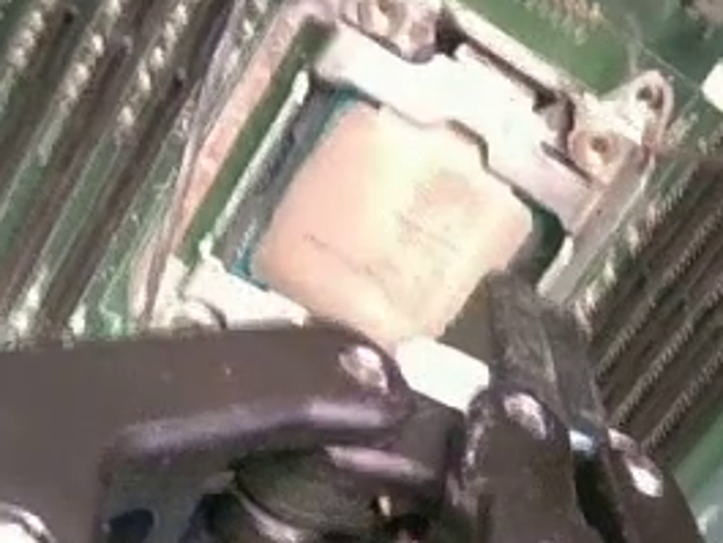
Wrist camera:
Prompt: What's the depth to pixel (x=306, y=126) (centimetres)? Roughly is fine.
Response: It's 20 cm away.

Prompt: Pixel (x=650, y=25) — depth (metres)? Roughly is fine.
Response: Roughly 0.20 m from the viewpoint.

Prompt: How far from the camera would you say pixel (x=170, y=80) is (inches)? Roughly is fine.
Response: Approximately 8 in.

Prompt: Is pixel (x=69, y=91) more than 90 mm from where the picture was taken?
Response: yes

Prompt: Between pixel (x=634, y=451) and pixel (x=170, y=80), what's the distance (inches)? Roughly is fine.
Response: They're about 4 in apart.

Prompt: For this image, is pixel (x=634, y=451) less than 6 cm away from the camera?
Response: no

